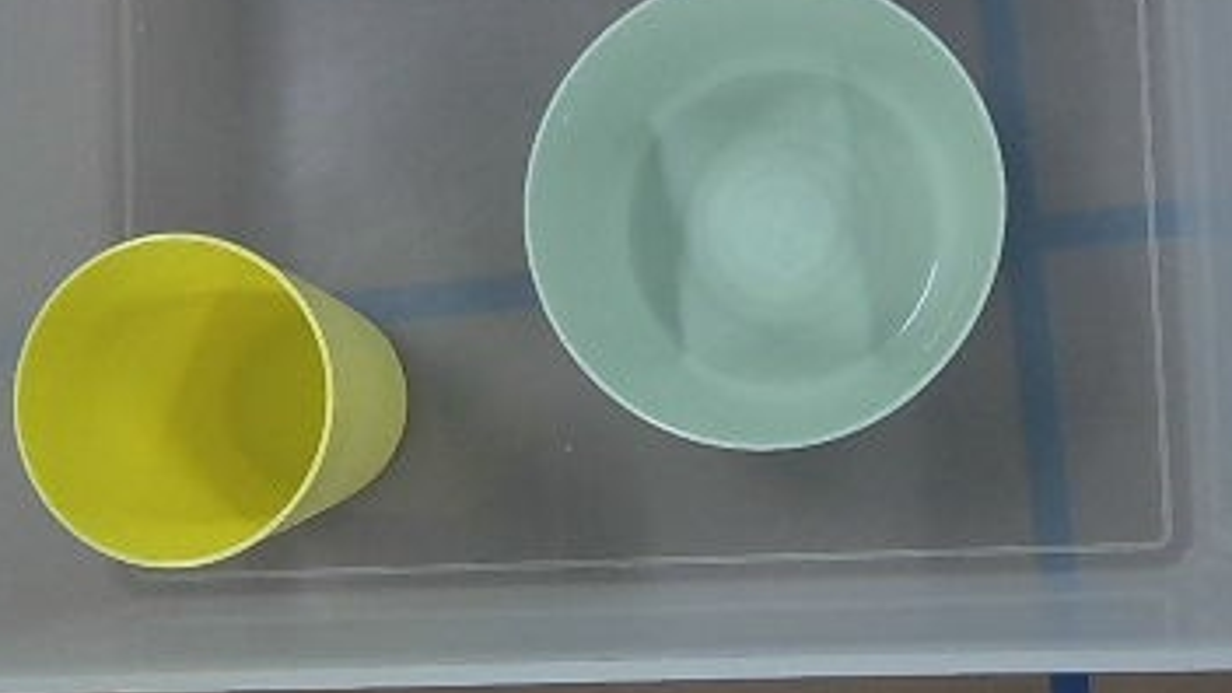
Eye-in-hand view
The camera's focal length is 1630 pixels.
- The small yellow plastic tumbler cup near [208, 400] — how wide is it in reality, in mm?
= 82
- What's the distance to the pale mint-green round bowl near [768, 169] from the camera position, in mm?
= 446
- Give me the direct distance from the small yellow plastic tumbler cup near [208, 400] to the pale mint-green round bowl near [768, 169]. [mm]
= 165
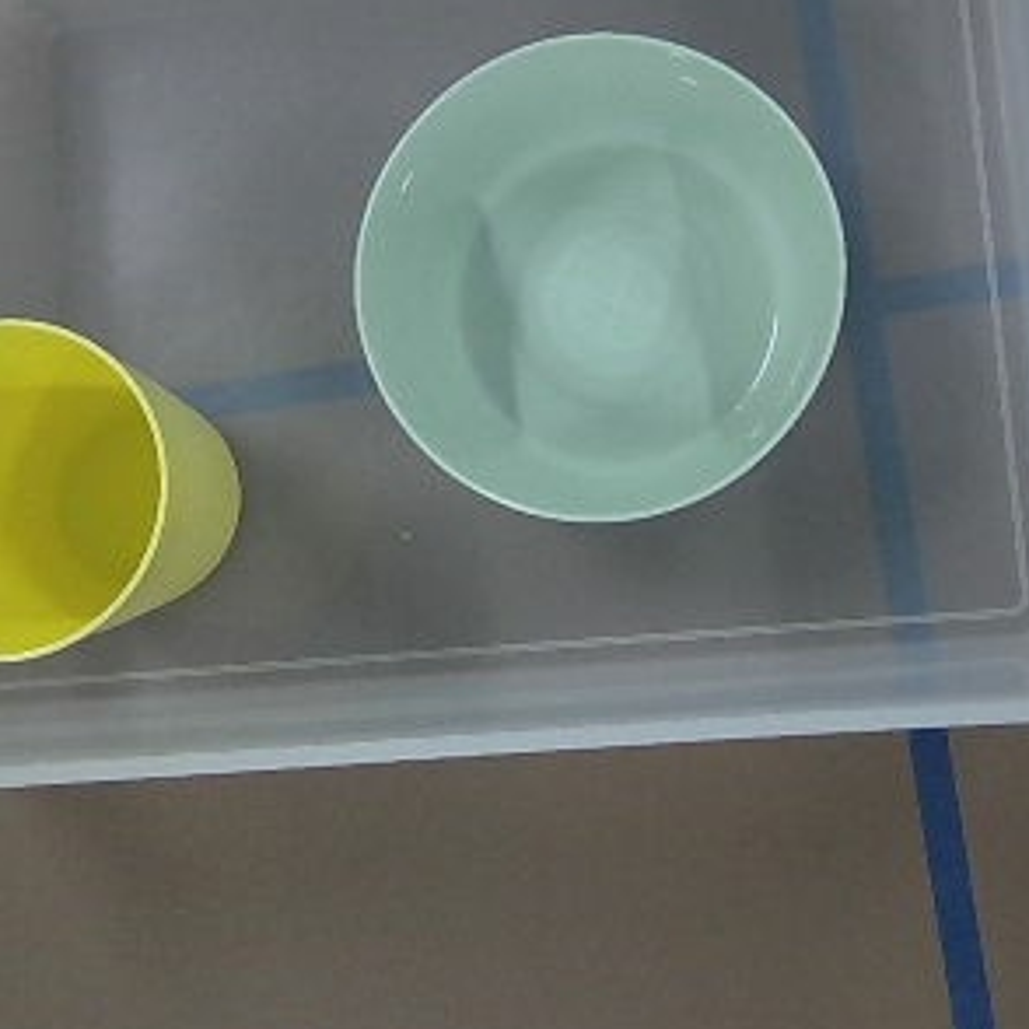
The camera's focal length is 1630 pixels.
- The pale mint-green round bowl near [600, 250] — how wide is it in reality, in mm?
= 118
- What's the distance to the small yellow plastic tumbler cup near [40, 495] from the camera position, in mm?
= 435
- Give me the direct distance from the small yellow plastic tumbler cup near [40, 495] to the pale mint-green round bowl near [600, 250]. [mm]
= 164
